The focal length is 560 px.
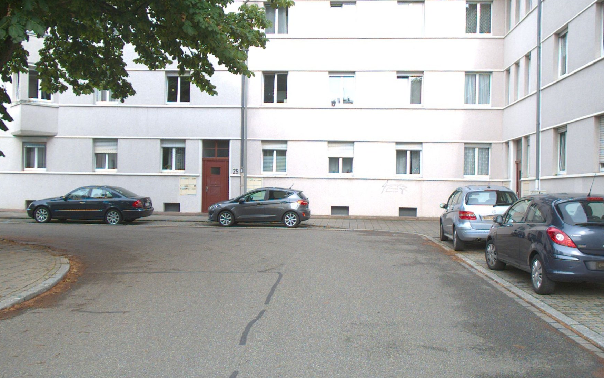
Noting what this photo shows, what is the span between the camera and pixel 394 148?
24922 mm

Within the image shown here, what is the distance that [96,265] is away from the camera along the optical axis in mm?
11068

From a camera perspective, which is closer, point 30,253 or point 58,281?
point 58,281

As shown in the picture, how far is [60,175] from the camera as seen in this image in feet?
85.5

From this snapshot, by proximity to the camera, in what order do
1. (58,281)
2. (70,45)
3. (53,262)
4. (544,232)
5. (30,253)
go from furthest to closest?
(70,45), (30,253), (53,262), (58,281), (544,232)

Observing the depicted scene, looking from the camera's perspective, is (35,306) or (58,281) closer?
(35,306)

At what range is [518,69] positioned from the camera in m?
22.8

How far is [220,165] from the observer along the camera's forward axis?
84.1 feet

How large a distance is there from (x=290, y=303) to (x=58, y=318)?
9.42 ft

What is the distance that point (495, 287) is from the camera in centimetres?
878

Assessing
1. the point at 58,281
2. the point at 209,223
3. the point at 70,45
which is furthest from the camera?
the point at 209,223

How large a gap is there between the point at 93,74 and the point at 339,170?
13040 mm

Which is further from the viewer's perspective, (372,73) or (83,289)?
(372,73)

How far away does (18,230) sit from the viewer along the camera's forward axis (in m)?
18.6

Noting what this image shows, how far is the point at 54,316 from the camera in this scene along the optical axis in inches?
268

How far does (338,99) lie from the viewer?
83.8 feet

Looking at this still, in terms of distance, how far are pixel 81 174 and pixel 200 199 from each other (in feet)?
18.8

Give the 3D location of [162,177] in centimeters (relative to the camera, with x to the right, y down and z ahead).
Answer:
(-642, -48, 2569)

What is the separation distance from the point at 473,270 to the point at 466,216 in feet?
11.5

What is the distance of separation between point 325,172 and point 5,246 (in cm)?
1434

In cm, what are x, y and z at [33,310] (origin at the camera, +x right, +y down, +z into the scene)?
(-342, 148, 714)

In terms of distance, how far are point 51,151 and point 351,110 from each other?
46.1 feet

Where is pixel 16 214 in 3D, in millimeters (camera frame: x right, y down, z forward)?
(-13053, 1125, 25534)
